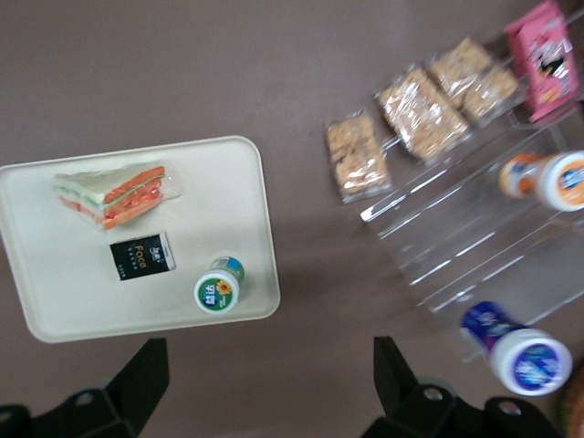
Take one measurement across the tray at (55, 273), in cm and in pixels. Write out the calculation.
Real span ≈ 38.4 cm
Opposite edges: (9, 258), (269, 224)
Span in the image = √((269 − 9)² + (258 − 224)²) = 262 px
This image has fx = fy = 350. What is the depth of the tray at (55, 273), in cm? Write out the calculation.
Distance = focal length × real span ÷ span in the image = 350 × 38.4 ÷ 262 = 51.3 cm
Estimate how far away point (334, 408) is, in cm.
55.3
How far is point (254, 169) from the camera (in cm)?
48.8
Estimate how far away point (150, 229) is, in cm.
50.2
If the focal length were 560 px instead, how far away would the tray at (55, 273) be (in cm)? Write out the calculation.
Distance = focal length × real span ÷ span in the image = 560 × 38.4 ÷ 262 = 82.1 cm
